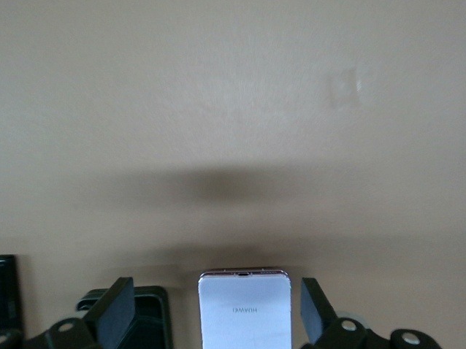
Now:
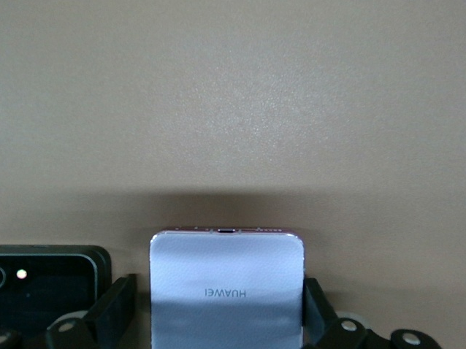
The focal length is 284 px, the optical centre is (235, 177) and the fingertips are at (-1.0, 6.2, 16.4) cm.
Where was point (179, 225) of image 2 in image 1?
[213, 268]
